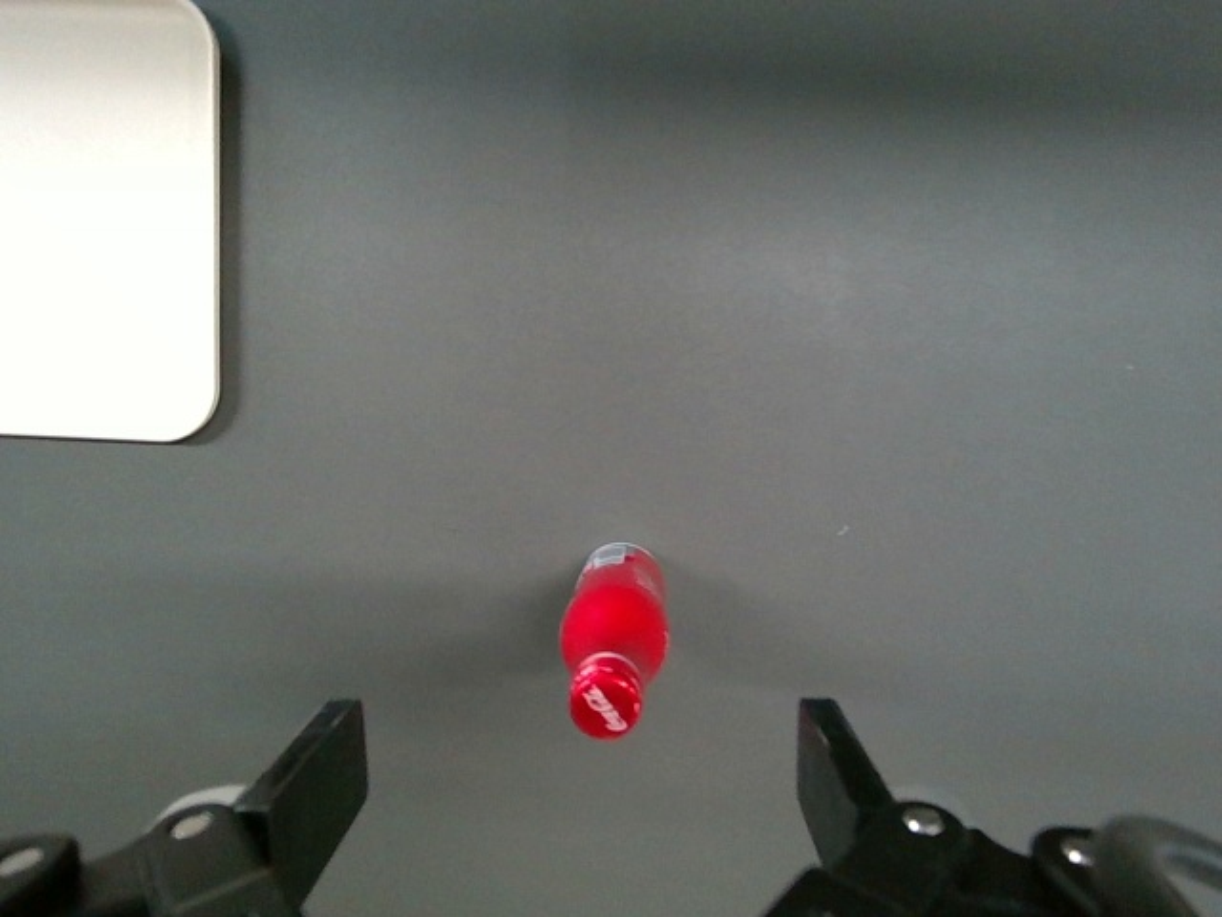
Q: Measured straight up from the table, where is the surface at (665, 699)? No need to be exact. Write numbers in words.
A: zero millimetres
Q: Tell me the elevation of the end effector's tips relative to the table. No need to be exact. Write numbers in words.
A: three hundred three millimetres
